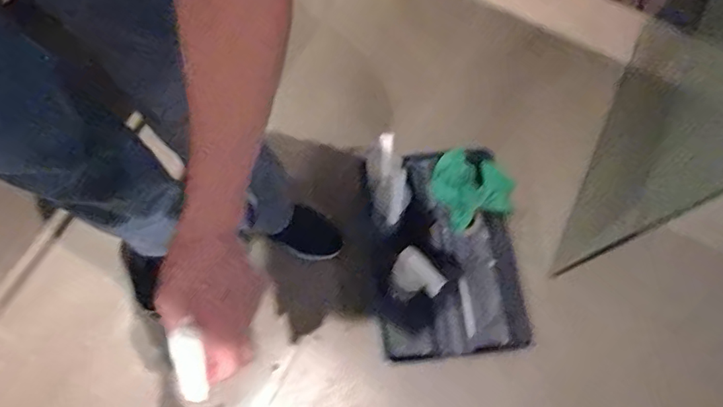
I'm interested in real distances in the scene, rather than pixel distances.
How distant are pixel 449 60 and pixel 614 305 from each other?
0.68 m

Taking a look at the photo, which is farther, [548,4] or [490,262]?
[548,4]

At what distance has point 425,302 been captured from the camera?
936 millimetres

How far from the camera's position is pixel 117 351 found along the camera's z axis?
948mm

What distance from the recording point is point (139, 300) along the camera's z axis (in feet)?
3.27

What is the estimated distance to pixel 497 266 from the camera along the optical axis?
0.98 meters

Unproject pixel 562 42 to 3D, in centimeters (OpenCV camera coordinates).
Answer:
(48.6, -38.8, 120.7)

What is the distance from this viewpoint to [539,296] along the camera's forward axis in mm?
1133

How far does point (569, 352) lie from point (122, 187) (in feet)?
3.14

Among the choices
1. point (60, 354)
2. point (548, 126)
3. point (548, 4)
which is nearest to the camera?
point (60, 354)

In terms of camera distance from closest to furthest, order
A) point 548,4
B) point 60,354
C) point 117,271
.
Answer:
point 60,354
point 117,271
point 548,4

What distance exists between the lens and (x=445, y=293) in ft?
3.02

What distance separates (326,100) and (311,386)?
68.7 cm

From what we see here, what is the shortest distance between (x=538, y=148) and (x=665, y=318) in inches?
17.84

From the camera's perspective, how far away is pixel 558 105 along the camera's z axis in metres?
1.13

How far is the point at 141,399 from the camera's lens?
920 mm

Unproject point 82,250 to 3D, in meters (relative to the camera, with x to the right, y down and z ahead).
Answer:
(-0.553, 0.092, 0.990)

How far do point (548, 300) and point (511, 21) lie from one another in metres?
0.68

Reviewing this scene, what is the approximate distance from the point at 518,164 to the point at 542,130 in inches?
3.65

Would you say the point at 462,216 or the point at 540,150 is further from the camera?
the point at 540,150

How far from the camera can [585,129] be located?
1.10m

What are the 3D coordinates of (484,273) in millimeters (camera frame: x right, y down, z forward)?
(243, 139, 985)
